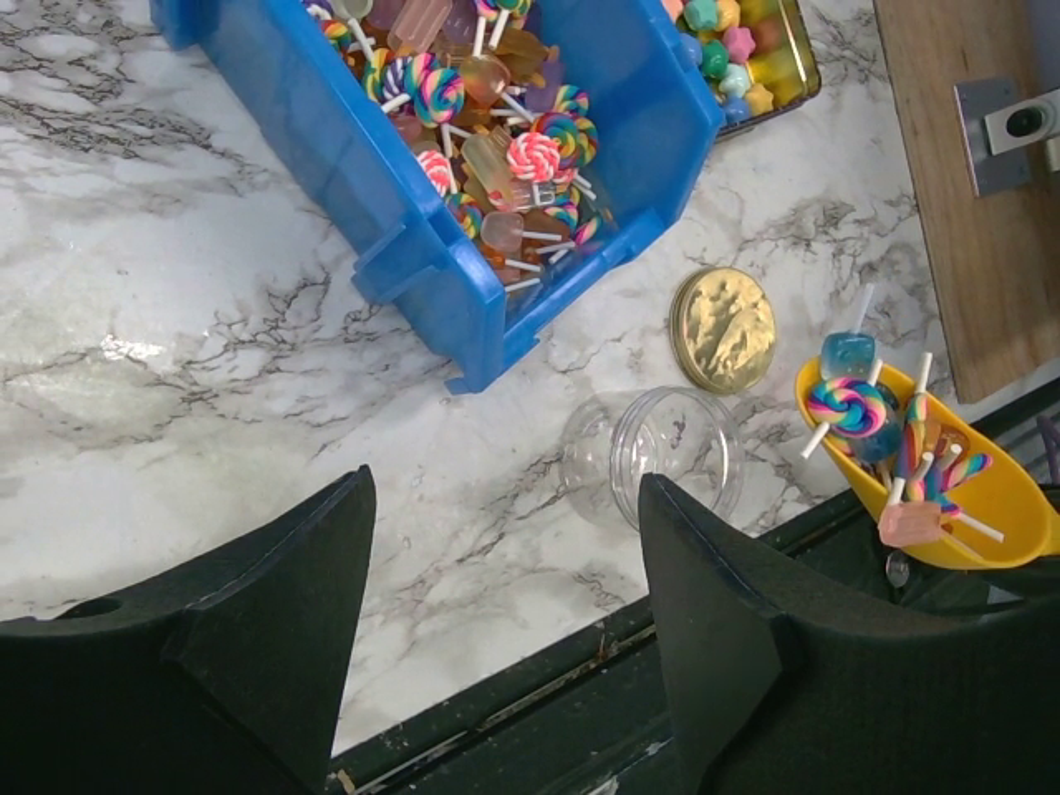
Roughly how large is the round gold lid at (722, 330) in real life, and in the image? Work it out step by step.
Real size ≈ 8.4 cm
Opposite edges: (722, 267), (722, 395)
Apparent size = 395 - 267 = 128 px
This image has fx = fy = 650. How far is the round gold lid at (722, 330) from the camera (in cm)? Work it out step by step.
Distance = focal length · real size / apparent size = 650 · 8.4 / 128 = 42.7 cm
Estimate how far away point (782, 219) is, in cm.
46.9
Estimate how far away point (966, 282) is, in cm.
56.8
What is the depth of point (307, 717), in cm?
10.3
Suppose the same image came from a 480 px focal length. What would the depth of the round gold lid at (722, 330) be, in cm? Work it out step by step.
Distance = focal length · real size / apparent size = 480 · 8.4 / 128 = 31.5 cm
